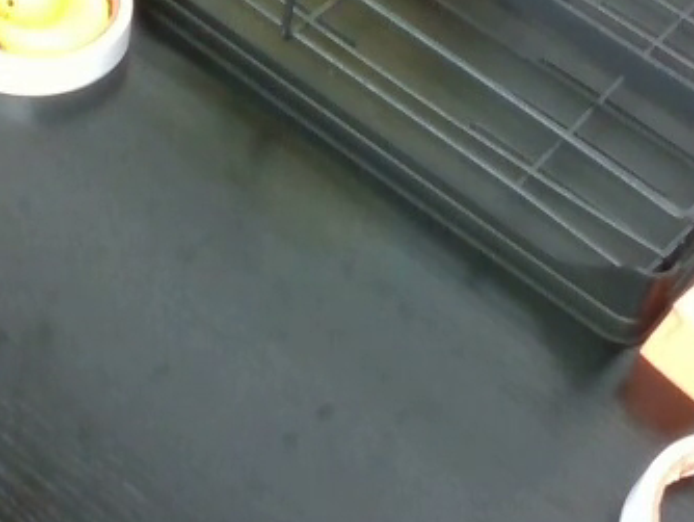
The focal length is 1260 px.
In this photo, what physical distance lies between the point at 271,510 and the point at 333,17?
0.825 ft

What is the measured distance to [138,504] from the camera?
0.447 metres

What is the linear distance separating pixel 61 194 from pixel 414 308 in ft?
0.504

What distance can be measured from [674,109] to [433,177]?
12.7 cm

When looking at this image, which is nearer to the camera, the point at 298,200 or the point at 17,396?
the point at 17,396

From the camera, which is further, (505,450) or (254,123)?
(254,123)

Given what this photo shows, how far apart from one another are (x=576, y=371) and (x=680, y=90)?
0.134 meters

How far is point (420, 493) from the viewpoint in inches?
18.62

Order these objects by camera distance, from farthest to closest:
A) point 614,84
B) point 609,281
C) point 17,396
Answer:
point 614,84, point 609,281, point 17,396

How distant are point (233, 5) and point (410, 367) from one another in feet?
0.650

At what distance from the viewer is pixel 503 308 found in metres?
0.533

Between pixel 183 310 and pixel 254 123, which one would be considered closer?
pixel 183 310

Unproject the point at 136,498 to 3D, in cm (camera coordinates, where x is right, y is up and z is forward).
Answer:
(-7.5, -8.5, 44.7)

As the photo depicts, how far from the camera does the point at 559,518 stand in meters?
0.480

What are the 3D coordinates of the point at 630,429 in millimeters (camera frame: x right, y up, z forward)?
(114, -68, 511)

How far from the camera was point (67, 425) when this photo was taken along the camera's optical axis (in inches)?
18.06

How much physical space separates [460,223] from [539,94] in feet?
0.295

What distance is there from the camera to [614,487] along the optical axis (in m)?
0.493

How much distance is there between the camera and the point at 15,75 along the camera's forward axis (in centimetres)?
54.2

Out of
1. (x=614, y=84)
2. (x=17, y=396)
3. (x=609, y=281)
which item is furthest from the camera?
(x=614, y=84)

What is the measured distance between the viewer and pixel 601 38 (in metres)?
0.450

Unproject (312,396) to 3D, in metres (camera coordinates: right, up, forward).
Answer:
(-0.013, -0.053, 0.488)

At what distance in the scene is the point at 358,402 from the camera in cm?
49.1
